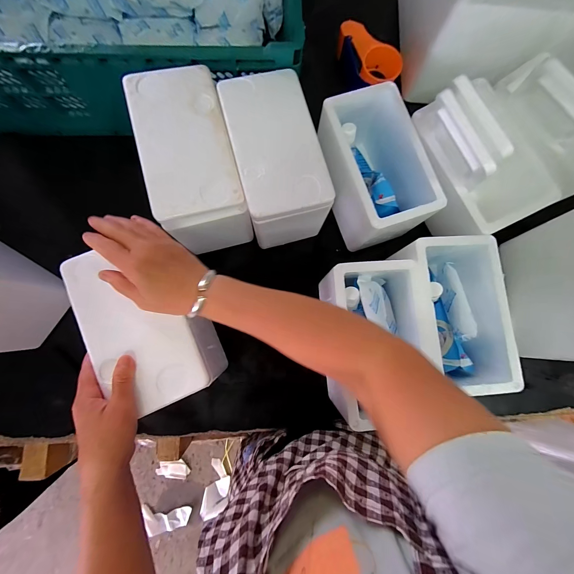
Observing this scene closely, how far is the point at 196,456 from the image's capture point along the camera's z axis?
120.0 cm

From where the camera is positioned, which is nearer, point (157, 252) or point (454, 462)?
point (454, 462)

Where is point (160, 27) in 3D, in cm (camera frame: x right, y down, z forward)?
(-23.9, -49.0, 48.9)

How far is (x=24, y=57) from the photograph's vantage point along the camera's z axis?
37.5cm

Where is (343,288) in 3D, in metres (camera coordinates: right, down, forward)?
(0.079, 0.003, 0.364)

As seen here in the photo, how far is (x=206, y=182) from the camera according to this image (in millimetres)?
355

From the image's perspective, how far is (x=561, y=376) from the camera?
49.9 cm

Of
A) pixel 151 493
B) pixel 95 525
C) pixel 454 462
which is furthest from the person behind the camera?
pixel 151 493

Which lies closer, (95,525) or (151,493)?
(95,525)

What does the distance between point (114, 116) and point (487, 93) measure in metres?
0.640

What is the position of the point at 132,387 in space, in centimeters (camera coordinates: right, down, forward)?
(-18.5, 12.0, 31.0)

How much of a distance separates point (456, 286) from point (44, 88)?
73.1 centimetres

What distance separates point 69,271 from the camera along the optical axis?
33.1 cm

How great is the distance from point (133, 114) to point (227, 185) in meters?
0.165

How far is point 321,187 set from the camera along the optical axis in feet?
1.201

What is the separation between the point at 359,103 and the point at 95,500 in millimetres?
620

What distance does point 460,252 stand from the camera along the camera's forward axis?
42.3cm

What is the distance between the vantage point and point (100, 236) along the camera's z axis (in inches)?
11.32

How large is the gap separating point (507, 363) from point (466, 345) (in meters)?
0.059

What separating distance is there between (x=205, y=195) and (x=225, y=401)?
1.130 ft

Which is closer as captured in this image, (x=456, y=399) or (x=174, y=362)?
(x=456, y=399)

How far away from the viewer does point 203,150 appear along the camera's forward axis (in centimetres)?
36.4

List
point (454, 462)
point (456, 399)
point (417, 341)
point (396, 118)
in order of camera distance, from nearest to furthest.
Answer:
1. point (454, 462)
2. point (456, 399)
3. point (417, 341)
4. point (396, 118)
